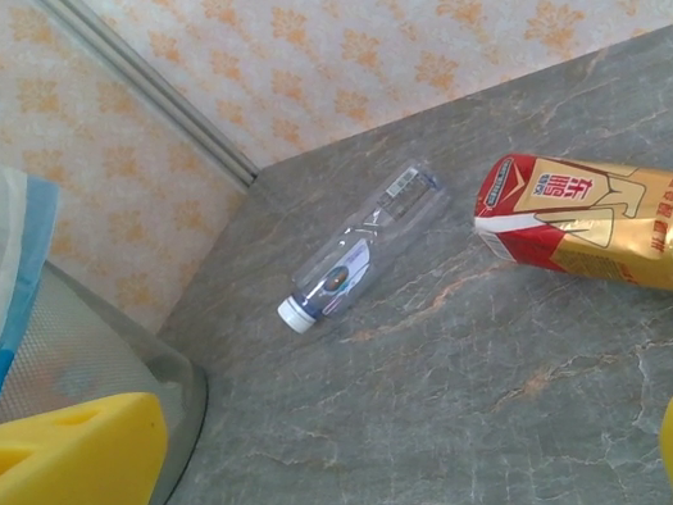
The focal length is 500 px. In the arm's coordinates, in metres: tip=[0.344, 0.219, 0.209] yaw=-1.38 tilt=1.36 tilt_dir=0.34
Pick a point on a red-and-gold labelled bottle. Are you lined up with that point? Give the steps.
Red-and-gold labelled bottle: pixel (612, 224)
Going straight down, the gripper lands: below the image
Offset right in the image ≈ 0.040 m
Offset up in the image ≈ 0.156 m
Image right, in the arm's axes = (cos(yaw), sin(yaw)) = (cos(-1.38), sin(-1.38)) = (0.190, -0.982)
Image up, in the arm's axes = (-sin(yaw), cos(yaw)) = (0.982, 0.190)
Move = offset right · image right + offset up · image up = 0.040 · (0.190, -0.982) + 0.156 · (0.982, 0.190) = (0.161, -0.010) m
Goal = tip + move = (0.344, 0.219) + (0.161, -0.010) = (0.505, 0.209) m
Length of the move = √(0.161² + (-0.010)²) = 0.161 m
Lined up (within 0.02 m)? 0.161 ≥ 0.02, so no
